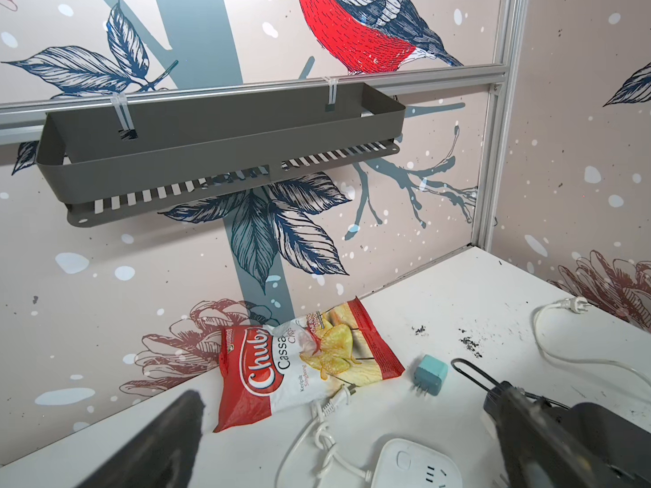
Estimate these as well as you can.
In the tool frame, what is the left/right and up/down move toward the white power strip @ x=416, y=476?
Move 8.3 cm to the right and 30.8 cm down.
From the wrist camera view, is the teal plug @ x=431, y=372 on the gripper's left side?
No
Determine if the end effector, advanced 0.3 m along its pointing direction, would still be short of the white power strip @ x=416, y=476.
No
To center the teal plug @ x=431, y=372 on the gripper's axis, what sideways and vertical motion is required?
The sideways and vertical offset from the gripper's axis to the teal plug @ x=431, y=372 is 13.5 cm to the right and 30.8 cm down.
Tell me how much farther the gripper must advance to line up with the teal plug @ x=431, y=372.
About 26.5 cm, forward only.
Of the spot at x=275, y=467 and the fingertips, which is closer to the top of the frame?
The fingertips are nearer the top of the frame than the spot at x=275, y=467.
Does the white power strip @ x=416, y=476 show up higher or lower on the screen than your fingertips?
The white power strip @ x=416, y=476 is lower in the picture.
